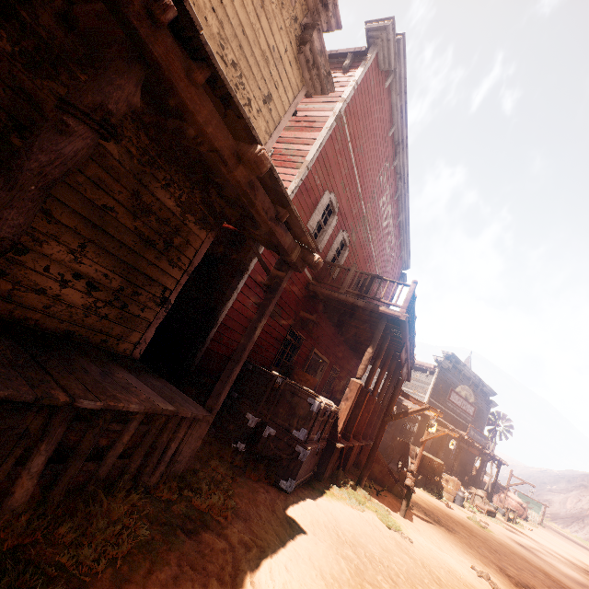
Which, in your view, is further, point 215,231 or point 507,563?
point 507,563

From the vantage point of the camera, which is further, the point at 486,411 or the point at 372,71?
the point at 486,411

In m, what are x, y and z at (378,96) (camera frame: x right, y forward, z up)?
(2.84, 9.94, 6.69)

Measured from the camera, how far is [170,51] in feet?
6.88

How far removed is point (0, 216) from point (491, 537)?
17.1 metres

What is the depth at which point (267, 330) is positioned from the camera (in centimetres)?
851

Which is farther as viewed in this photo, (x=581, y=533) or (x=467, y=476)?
(x=581, y=533)

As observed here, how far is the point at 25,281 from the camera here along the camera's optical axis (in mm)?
3459

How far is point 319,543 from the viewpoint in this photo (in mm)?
4406

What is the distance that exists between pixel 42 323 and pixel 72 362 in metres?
1.04

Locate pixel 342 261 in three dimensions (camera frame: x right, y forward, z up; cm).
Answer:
(190, 1156, 128)

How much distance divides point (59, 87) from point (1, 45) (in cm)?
49

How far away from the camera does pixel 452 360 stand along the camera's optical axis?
22719 mm

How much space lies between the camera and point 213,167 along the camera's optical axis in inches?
168

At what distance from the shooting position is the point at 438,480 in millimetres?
15102

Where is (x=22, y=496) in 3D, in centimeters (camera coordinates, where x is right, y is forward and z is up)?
(-215, 233, -160)

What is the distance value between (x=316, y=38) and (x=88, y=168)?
5176 mm

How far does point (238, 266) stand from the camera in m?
7.03

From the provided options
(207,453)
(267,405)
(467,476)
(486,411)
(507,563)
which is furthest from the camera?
(486,411)

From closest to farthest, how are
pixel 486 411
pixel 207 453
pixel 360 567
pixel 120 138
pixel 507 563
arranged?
pixel 120 138 < pixel 360 567 < pixel 207 453 < pixel 507 563 < pixel 486 411

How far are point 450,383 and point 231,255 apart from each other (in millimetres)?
22390

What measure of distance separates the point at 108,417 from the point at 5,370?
884mm

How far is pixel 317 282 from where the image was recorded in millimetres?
10312
